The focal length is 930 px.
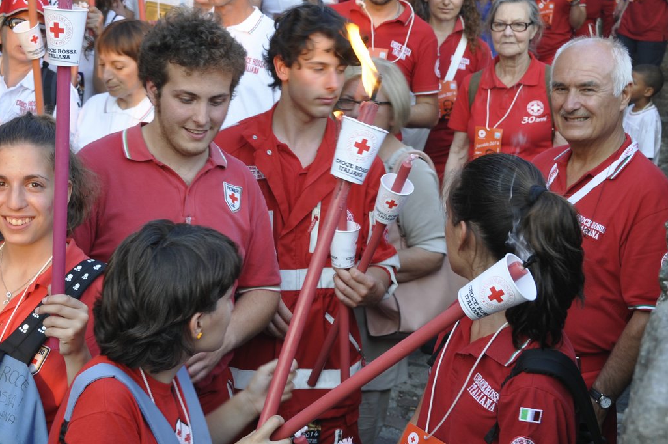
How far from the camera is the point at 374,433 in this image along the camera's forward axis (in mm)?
3630

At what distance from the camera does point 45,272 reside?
2.55 meters

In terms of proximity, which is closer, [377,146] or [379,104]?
[377,146]

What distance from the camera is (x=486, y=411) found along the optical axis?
2.23 m

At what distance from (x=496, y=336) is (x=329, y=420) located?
1178mm

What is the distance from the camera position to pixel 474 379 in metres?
2.30

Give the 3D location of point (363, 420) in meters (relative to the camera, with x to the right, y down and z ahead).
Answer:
(0.11, 0.76, 3.54)

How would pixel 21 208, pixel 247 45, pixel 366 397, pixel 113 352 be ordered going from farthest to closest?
pixel 247 45 → pixel 366 397 → pixel 21 208 → pixel 113 352

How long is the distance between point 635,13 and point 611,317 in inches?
296

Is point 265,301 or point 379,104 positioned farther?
point 379,104

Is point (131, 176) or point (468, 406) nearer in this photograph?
point (468, 406)

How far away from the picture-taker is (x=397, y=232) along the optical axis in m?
3.55

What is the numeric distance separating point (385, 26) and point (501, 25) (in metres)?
0.77

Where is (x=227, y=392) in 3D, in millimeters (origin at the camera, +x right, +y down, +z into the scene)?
(-359, 573, 3101)

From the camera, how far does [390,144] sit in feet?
12.1

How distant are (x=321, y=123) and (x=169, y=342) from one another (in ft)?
5.15

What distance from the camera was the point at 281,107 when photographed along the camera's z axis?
348cm

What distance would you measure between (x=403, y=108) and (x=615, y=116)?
2.82 feet

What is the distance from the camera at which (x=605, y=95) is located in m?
3.34

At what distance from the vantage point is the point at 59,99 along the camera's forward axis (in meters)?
2.00

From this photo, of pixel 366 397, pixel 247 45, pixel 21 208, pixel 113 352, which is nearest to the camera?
pixel 113 352

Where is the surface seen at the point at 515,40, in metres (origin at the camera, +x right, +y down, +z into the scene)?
(0.97, -0.97, 4.98)

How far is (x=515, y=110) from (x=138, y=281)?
319 centimetres
